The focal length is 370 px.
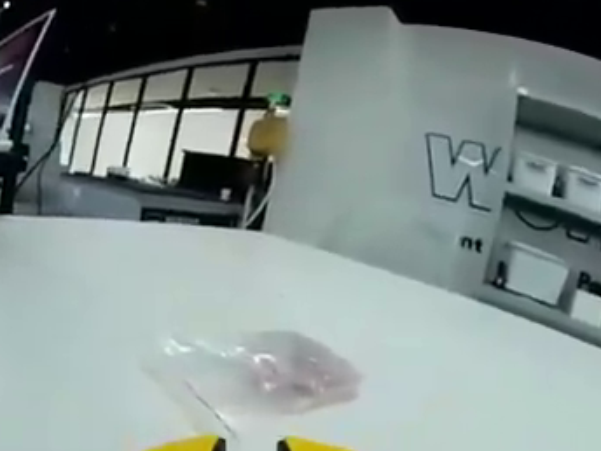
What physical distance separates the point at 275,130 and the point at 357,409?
2.618 metres

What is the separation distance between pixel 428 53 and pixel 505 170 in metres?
1.327

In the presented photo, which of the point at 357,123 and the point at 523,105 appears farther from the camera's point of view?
the point at 357,123

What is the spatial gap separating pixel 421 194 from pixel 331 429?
257.5cm

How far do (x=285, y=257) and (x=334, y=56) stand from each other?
2540 mm

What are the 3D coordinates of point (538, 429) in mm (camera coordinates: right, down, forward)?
(218, 163, 235)

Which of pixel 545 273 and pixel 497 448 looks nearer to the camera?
pixel 497 448

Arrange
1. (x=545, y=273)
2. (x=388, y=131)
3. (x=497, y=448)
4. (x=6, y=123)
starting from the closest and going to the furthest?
1. (x=497, y=448)
2. (x=6, y=123)
3. (x=545, y=273)
4. (x=388, y=131)

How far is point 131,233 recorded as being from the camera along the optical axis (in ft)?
2.030

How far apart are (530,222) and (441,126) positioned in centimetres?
93.6

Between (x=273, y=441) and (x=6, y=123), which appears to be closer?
(x=273, y=441)

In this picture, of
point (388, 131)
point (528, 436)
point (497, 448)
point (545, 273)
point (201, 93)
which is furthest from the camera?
point (201, 93)

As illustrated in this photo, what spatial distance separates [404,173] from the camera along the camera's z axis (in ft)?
8.674

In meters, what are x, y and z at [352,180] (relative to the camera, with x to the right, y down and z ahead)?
(0.396, -0.341, 2.785)

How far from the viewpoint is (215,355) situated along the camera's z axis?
24.7 cm

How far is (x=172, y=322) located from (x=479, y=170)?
2604 millimetres

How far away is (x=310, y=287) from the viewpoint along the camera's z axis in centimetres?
56.0

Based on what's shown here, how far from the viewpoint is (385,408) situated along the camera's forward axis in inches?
9.14

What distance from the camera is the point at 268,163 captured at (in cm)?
278.1

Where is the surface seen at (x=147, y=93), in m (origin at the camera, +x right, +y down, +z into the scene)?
(-2.062, -1.921, 4.641)

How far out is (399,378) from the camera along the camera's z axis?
28.9cm

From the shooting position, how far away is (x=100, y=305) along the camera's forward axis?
0.272 m

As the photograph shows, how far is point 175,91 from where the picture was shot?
444.7 cm
